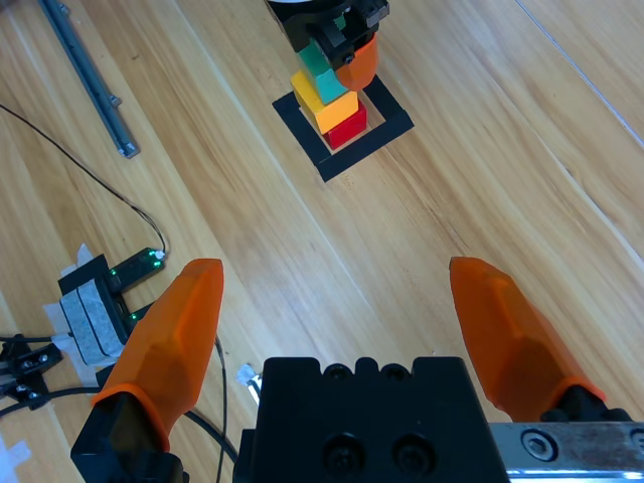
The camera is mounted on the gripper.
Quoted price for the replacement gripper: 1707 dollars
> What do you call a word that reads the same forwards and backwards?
A palindrome
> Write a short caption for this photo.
Robot gripper above a wooden surface
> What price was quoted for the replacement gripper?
1707 dollars
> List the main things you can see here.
Orange gripper fingers, colored blocks, black square outline, cables, electronics, dark bar, wooden surface
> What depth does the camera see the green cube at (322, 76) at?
~10.6 inches
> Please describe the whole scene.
Two orange gripper fingers reach in from the bottom of the view over a light wooden surface. Near the top, colored blocks sit at a black square outline, with another orange-tipped gripper by them. Cables, a dark rail-like bar and small electronics with green lights are on the left.
